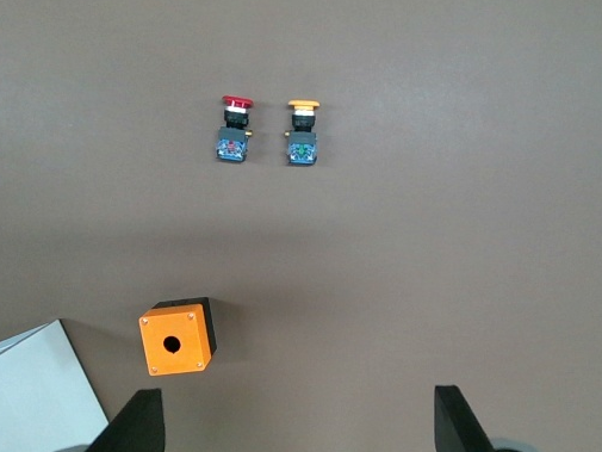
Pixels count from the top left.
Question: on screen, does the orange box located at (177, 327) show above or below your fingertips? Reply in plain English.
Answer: The orange box located at (177, 327) appears above the fingertips in the picture.

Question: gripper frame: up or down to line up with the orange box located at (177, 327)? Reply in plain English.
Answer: For pointing at the orange box located at (177, 327), the required vertical shift in the tool frame is down.

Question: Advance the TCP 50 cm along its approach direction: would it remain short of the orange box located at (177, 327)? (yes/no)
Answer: no

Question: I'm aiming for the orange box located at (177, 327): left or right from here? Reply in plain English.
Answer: With the gripper as reference, the orange box located at (177, 327) sits to the left.

